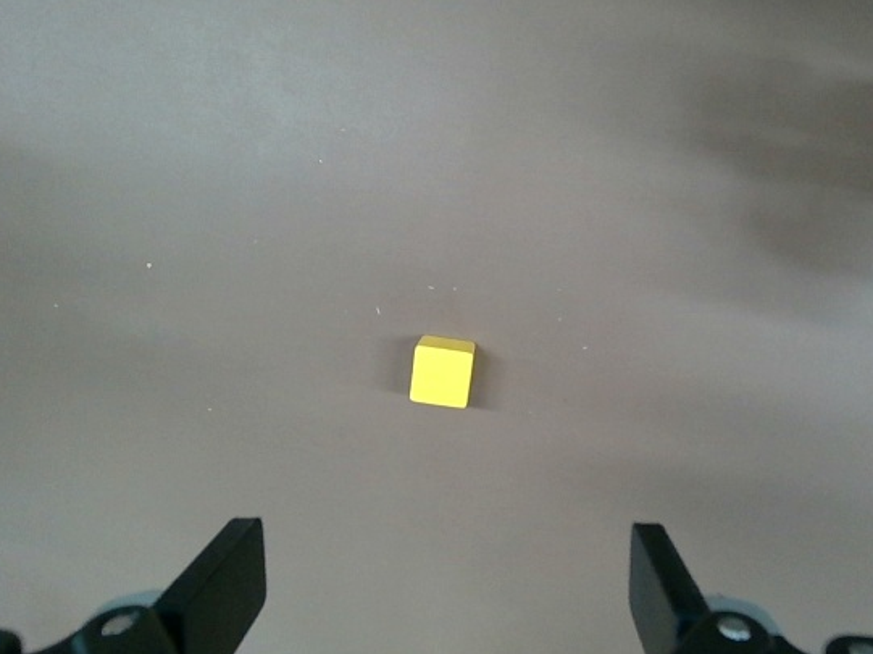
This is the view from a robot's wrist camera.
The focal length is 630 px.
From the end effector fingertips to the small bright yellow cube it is 0.374 m.
